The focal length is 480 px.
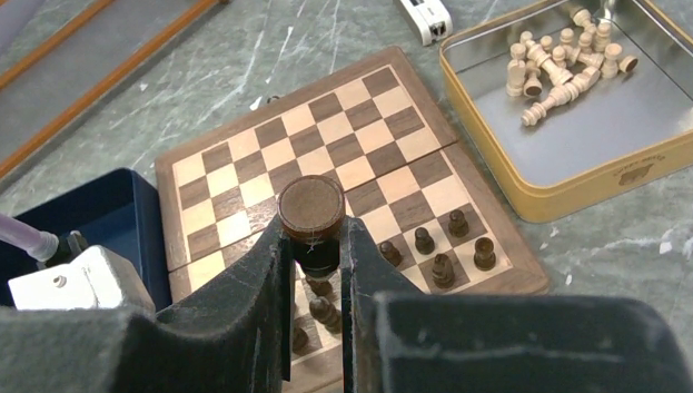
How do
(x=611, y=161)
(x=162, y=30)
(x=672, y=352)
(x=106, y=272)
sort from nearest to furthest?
1. (x=672, y=352)
2. (x=106, y=272)
3. (x=611, y=161)
4. (x=162, y=30)

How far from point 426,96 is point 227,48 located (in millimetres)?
292

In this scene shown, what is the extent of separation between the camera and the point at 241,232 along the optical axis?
44.2 centimetres

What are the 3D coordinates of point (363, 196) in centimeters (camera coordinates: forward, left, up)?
(42.8, -1.4, 0.1)

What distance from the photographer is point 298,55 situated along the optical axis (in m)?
0.572

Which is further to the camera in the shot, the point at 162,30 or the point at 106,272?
the point at 162,30

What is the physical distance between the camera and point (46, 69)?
686 mm

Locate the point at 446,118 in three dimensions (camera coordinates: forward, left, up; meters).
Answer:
(0.471, -0.098, 0.077)

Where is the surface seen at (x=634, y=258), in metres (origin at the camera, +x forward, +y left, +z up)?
(0.371, -0.219, -0.047)

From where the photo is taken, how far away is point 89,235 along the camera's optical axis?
517 mm

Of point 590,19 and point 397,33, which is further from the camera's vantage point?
point 397,33

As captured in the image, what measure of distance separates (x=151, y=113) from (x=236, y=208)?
0.224m

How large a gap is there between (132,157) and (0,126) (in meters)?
0.249

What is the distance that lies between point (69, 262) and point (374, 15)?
457mm

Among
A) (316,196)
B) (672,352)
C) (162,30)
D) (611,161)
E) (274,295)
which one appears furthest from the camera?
(162,30)

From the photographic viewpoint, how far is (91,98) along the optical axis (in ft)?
1.966

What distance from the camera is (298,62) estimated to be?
1.852 feet

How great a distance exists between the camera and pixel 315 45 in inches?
22.54

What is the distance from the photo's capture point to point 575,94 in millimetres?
432

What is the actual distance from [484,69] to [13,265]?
53.6 cm

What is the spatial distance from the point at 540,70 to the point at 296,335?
12.82 inches

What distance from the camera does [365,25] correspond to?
566 mm
